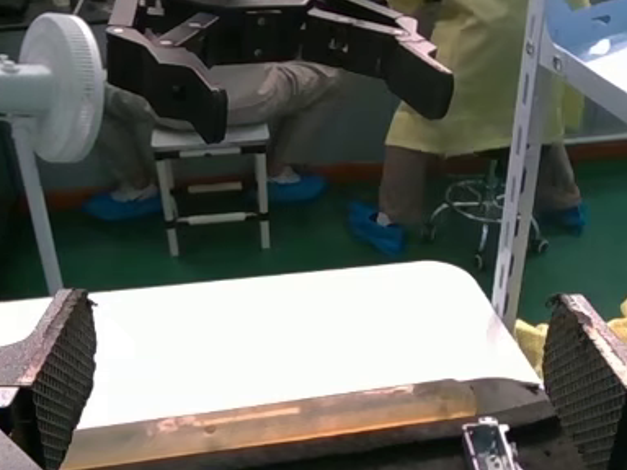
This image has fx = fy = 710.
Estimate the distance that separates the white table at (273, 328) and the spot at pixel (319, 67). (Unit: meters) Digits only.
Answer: 1.83
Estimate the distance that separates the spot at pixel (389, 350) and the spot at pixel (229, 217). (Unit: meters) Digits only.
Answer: 1.73
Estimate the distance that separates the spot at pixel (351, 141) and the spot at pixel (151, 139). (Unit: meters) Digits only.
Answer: 0.77
